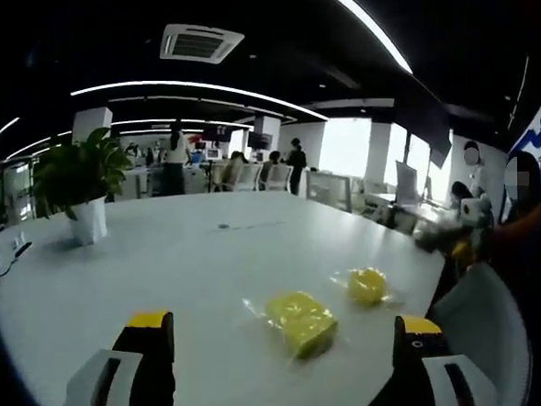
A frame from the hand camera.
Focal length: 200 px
Q1. In terms of distance to the camera, which is greater: point (x=242, y=295) or point (x=374, y=205)?
A1. point (x=374, y=205)

Q2. Guess how far point (x=244, y=88) is from the lens. Give it in metres. A rough figure will do.
A2. 3.9

Q3. Depth to point (x=277, y=99), please. Give it in metres. A rough figure will do.
A3. 3.9

Q4. Compute the depth difference, point (x=385, y=116) minus point (x=185, y=221). Give it in metres. A rough figure will do.
A4. 3.1

